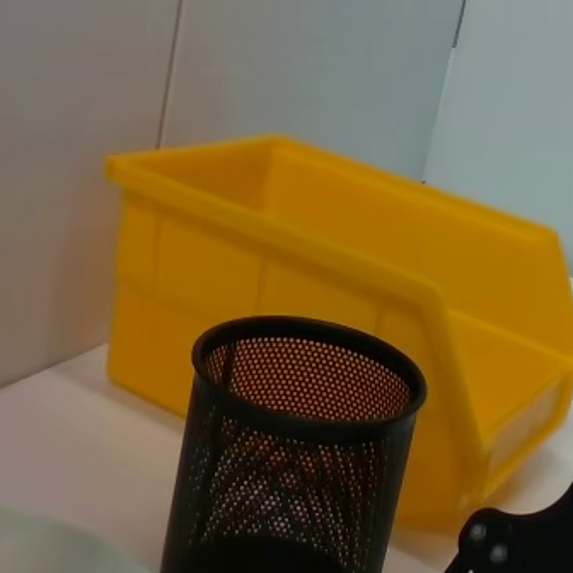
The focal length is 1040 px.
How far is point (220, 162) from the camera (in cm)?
56.0
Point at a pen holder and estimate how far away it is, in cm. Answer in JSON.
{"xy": [300, 485], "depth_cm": 33.7}
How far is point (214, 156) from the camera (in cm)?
55.4
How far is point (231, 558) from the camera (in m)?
0.347
